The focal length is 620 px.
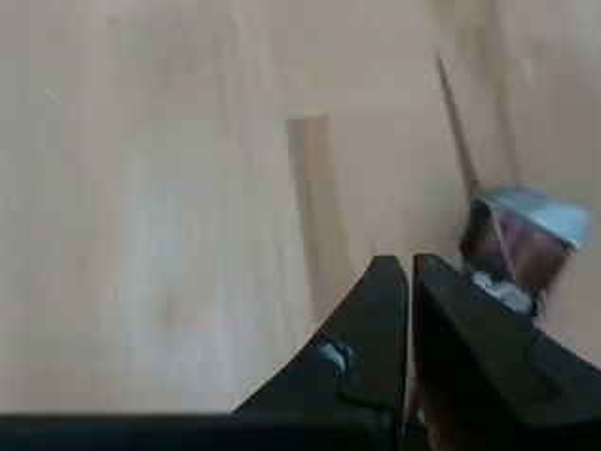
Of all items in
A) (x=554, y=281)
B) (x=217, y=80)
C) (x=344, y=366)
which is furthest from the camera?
(x=217, y=80)

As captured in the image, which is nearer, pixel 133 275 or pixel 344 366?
pixel 344 366

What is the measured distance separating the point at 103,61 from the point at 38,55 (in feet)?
0.055

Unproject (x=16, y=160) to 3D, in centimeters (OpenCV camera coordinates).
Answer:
(-7.1, -1.7, 16.1)

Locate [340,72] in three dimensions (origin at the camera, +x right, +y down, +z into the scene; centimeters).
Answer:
(1.1, -4.1, 16.5)

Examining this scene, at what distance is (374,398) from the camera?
0.203 feet

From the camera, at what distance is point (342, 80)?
0.539 ft

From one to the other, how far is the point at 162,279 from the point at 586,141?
116mm

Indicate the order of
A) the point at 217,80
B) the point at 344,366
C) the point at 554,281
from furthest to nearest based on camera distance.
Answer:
the point at 217,80, the point at 554,281, the point at 344,366

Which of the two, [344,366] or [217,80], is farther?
[217,80]

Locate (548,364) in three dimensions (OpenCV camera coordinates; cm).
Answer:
(2.8, 1.6, 6.8)

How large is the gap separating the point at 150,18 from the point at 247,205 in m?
0.059

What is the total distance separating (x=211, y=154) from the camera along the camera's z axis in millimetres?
161

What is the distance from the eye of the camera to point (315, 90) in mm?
164

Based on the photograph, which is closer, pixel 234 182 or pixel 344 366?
pixel 344 366

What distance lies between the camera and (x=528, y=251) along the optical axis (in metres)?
0.141

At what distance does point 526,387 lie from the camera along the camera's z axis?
0.063m

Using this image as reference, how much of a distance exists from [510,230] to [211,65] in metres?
0.089

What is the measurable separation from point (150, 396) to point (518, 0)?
143 mm

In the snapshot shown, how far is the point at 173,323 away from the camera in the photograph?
152mm

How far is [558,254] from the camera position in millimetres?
141

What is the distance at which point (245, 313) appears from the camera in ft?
0.499
